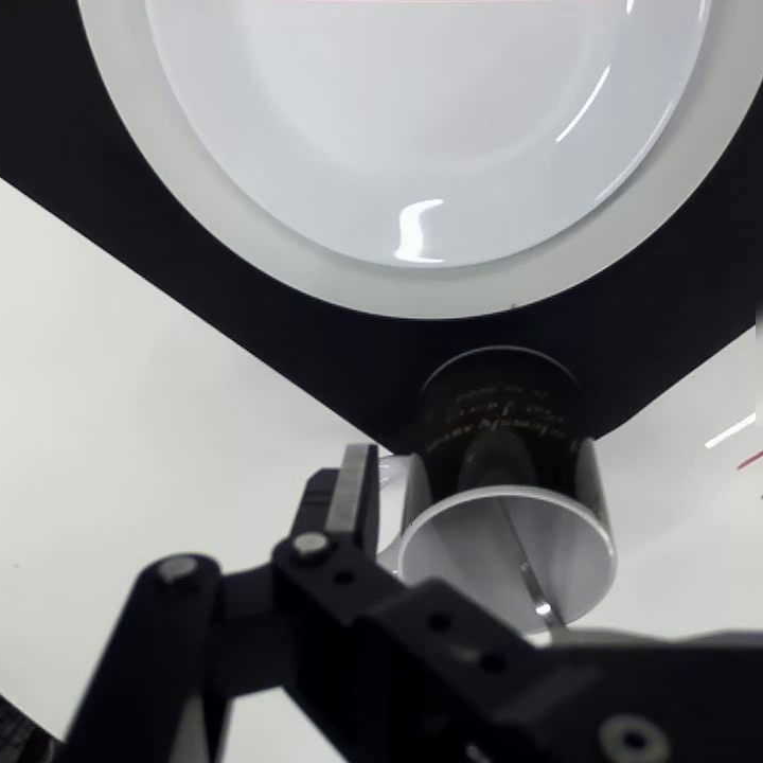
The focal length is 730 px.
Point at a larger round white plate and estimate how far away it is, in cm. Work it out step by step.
Pixel: (429, 125)
Edge pixels: (197, 133), (658, 133)
Apparent size = 658 - 197 = 461 px
Real size ≈ 17.8 cm
Depth = focal length · real size / apparent size = 730 · 17.8 / 461 = 28.2 cm
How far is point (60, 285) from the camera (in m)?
0.344
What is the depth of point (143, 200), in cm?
31.9
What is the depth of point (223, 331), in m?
0.355
